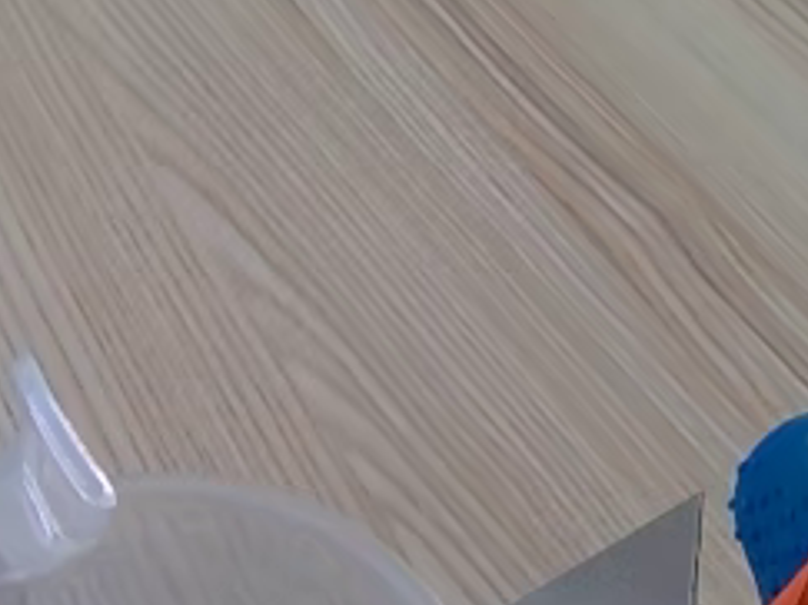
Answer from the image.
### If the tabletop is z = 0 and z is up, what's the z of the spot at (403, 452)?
It's 0.0 centimetres up.

